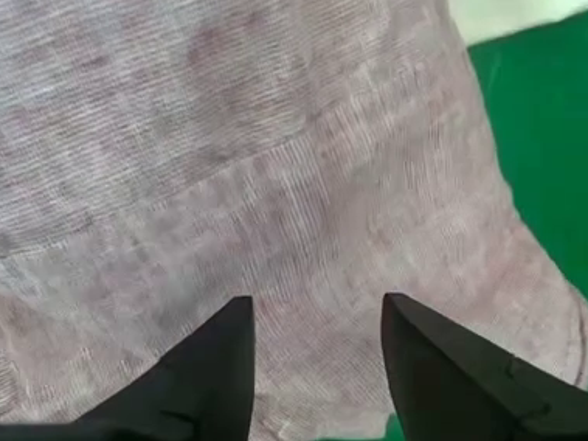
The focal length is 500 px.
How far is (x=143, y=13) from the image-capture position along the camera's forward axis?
11.2 cm

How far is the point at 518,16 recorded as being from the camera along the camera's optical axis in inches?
7.69

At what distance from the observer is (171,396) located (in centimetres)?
6.4

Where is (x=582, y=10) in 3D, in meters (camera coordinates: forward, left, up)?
(0.199, -0.108, 0.079)

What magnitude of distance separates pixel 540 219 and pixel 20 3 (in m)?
0.212

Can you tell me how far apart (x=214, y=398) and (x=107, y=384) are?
8.4cm

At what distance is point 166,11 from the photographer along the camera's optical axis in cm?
11.3

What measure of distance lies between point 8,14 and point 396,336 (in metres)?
0.104

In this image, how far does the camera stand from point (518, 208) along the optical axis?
225 mm

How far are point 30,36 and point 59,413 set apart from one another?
97 millimetres

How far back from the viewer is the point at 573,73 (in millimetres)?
210

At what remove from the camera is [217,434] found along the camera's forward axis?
73mm

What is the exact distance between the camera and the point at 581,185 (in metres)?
0.227

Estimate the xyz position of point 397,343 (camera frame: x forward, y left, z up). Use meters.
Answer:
(0.095, -0.019, -0.023)

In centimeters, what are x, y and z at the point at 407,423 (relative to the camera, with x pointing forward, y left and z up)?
(9.1, -2.0, -3.7)

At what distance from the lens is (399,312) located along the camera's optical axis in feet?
0.317
